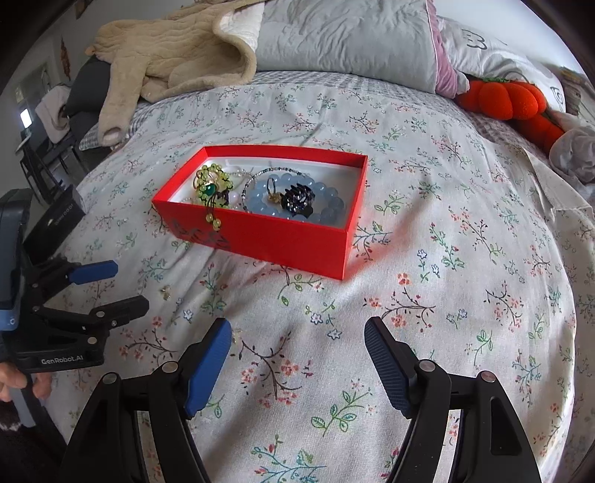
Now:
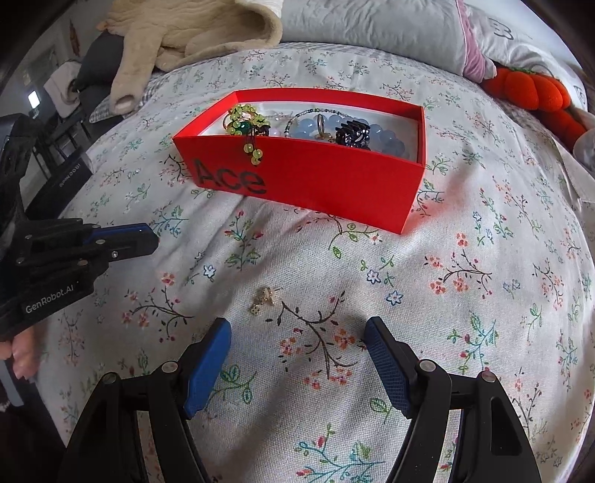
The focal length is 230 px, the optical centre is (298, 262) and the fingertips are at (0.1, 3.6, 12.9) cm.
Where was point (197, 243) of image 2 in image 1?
[178, 291]
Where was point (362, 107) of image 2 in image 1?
[313, 161]
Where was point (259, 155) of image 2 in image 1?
[218, 224]
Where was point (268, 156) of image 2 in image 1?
[226, 224]
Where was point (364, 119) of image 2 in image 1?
[311, 177]
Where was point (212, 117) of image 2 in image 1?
[184, 176]
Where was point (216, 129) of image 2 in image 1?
[188, 189]
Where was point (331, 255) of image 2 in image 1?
[280, 303]
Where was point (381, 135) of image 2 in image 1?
[325, 193]
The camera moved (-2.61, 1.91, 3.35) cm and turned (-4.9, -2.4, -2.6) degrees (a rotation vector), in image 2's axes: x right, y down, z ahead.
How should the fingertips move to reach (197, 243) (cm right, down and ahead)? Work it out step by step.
In image 1: (178, 291)
Lens distortion: too large to triangulate
Depth by eye: about 15.7 cm
Right of the camera: about -7.4 cm
Down from the camera: about -1.3 cm
Offset = (right, down, depth) - fingertips = (-7.4, -1.3, 15.7) - (0.1, 3.6, 12.9) = (-7.5, -4.9, 2.8) cm
Between the fingers? no
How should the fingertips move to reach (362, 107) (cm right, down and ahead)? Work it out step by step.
In image 1: (313, 161)
Lens distortion: too large to triangulate
Depth by eye: about 15.1 cm
Right of the camera: about 5.2 cm
Down from the camera: about -12.6 cm
Offset = (right, down, depth) - fingertips = (5.2, -12.6, 15.1) - (0.1, 3.6, 12.9) = (5.1, -16.2, 2.2) cm
Between the fingers? no
